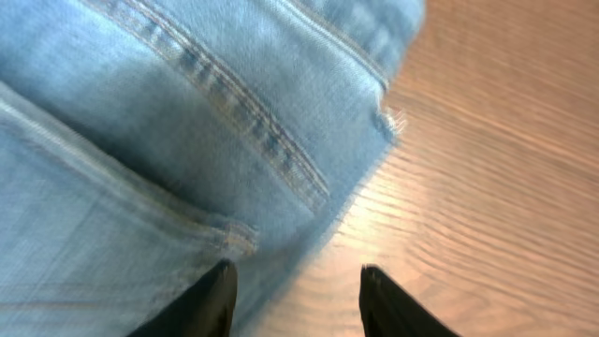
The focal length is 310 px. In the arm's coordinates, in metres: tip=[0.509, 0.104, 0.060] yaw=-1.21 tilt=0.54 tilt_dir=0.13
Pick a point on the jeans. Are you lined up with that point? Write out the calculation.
Jeans: at (140, 112)
Spot straight below the gripper: (281, 241)
Offset right in the picture ≈ -0.050 m
Offset up in the picture ≈ 0.051 m
Picture right, in the arm's axes = (cos(yaw), sin(yaw)) = (cos(-1.21), sin(-1.21)) = (0.353, -0.936)
Picture up, in the arm's axes = (-sin(yaw), cos(yaw)) = (0.936, 0.353)
Move = offset right × picture right + offset up × picture up = -0.050 × (0.353, -0.936) + 0.051 × (0.936, 0.353) = (0.030, 0.065) m
Target = tip + move = (0.509, 0.104) + (0.030, 0.065) = (0.539, 0.169) m
Length of the move = √(0.030² + 0.065²) = 0.072 m
Lined up (within 0.02 m)? 0.072 ≥ 0.02, so no
